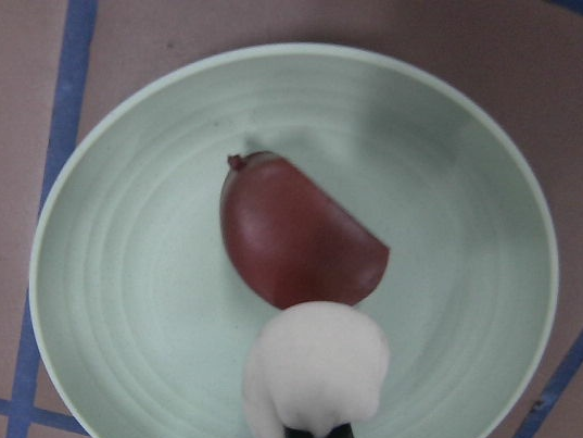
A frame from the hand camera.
> How wide is the white bun at [316, 371] from the gripper's point of view? Tell me briefly.
Probably around 2.1 in.
> Can you estimate how long the dark reddish-brown bun at [294, 233] is? Answer in a sentence.
It's 2.4 in long.
> Teleop here, how wide is the dark reddish-brown bun at [294, 233] so I can set the jaws? Tell me briefly.
Around 1.6 in, I'd say.
> Quick check: how far is the dark reddish-brown bun at [294, 233] from the white bun at [316, 371]? Tell me briefly.
Around 1.7 in, point to point.
